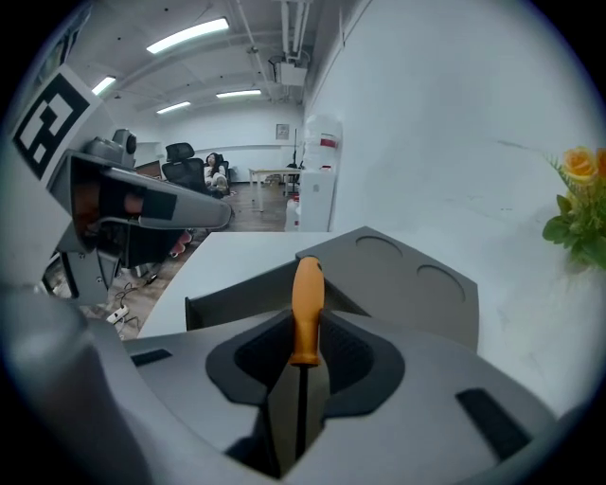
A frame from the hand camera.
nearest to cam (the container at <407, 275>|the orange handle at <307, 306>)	the orange handle
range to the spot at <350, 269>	0.17 m
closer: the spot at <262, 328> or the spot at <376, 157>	the spot at <262, 328>
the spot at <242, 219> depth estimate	2.51 m
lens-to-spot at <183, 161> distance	1.09 m
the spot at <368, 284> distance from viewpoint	0.15 m
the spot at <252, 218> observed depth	2.56 m
